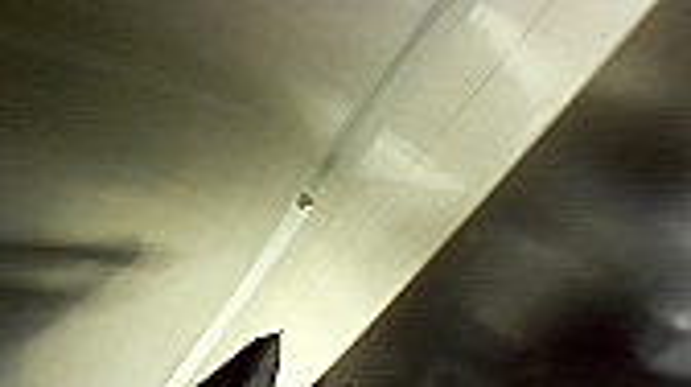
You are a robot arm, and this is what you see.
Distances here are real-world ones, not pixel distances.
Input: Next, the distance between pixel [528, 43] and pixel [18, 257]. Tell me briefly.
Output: The estimated distance from pixel [18, 257] to pixel [528, 43] is 794mm.
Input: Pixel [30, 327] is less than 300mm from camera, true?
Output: yep
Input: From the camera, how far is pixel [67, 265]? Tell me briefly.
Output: Pixel [67, 265] sits 182mm from the camera.
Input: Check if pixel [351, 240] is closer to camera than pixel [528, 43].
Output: nope
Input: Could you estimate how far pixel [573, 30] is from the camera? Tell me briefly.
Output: From the viewpoint of this photo, pixel [573, 30] is 683mm away.
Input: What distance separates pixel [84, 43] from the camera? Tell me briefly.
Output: The z-distance from the camera to pixel [84, 43] is 119mm.
